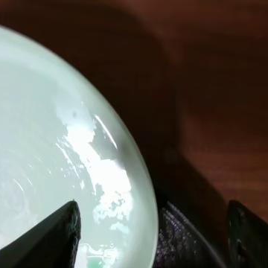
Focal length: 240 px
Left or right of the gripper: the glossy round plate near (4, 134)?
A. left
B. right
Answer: A.
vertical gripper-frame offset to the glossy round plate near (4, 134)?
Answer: up by 0.008 metres
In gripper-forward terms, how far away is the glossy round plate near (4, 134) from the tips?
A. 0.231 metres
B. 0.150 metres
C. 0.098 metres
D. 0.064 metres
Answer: D.
